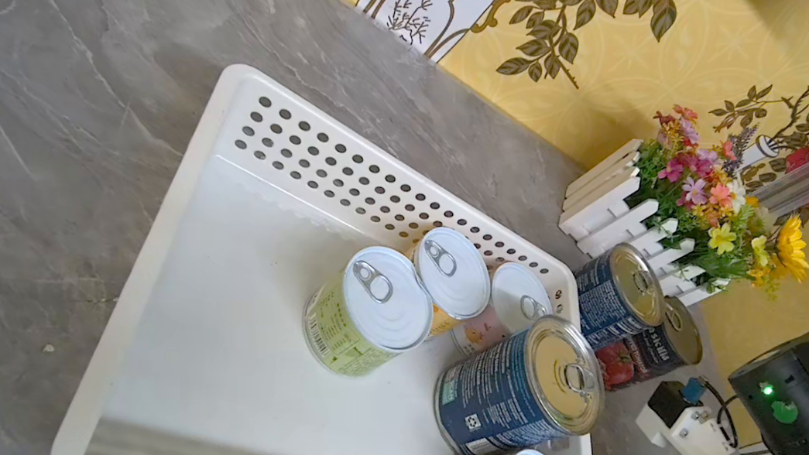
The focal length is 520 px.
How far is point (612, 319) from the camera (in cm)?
50.8
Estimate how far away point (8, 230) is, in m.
0.294
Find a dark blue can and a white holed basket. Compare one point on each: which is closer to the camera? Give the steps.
Dark blue can: at (619, 295), depth ≈ 49.6 cm
White holed basket: at (212, 430), depth ≈ 32.0 cm
Compare the depths: 32.0 < 49.6
Answer: white holed basket
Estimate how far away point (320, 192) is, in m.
0.422
